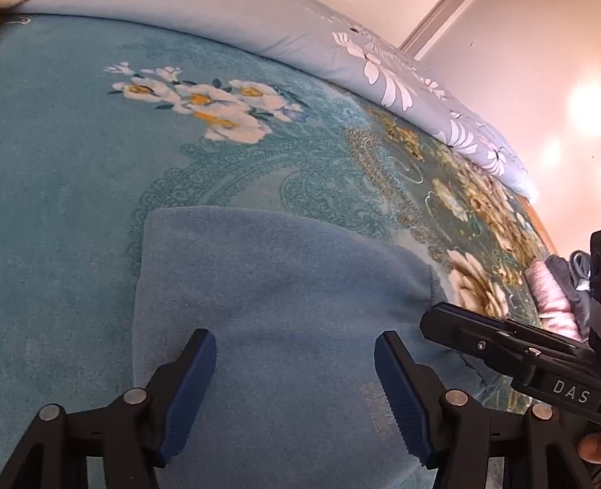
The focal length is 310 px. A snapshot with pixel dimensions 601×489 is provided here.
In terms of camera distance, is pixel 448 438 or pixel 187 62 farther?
pixel 187 62

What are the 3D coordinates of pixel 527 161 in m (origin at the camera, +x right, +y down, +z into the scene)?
(1.725, -0.635, 1.858)

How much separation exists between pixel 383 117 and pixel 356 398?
51.6cm

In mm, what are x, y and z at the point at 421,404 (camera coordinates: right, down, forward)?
(34, 44, 74)

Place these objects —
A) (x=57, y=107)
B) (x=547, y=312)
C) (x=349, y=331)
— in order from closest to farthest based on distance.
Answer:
(x=349, y=331) < (x=57, y=107) < (x=547, y=312)

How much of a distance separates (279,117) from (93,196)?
0.23m

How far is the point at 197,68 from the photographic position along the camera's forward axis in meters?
0.32

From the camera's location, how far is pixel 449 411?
0.07 metres

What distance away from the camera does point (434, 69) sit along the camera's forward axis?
2.77 m

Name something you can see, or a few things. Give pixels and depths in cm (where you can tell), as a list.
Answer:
- folded light-blue fleece garment (282, 301): 15.1 cm
- teal flowered blanket (7, 199)

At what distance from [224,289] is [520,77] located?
9.702ft

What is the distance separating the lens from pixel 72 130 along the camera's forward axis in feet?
0.61

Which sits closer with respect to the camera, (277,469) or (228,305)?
(277,469)

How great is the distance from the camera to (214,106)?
292 mm

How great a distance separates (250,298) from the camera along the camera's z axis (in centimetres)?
14.5

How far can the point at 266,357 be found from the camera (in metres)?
0.13

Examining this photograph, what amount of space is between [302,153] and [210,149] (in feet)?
0.33

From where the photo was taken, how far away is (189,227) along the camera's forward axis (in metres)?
0.15
